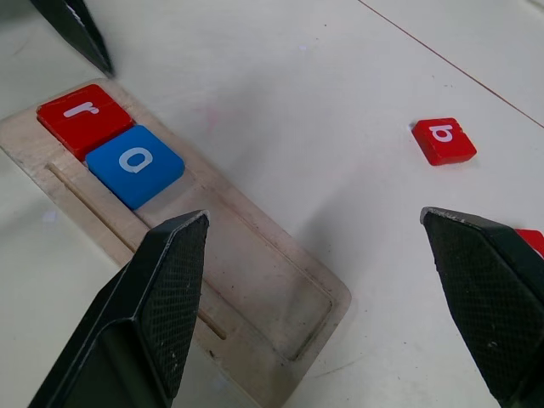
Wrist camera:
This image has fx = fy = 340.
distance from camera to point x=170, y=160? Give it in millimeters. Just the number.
159
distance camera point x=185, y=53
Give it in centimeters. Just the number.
20.9
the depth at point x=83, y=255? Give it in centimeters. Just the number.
14.7
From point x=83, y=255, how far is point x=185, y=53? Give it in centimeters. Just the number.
13.5
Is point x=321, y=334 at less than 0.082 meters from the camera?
No
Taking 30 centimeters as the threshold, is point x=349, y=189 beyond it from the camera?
No
